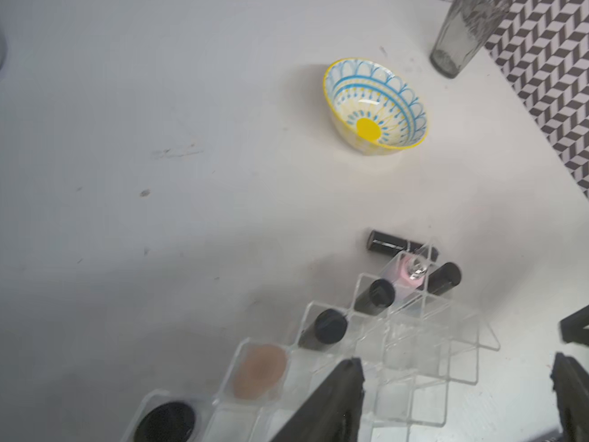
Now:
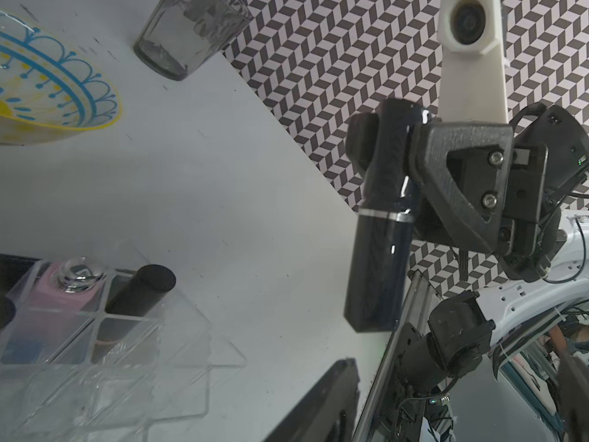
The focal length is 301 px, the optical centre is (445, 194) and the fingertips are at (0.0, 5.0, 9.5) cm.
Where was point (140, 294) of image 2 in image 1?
[442, 282]
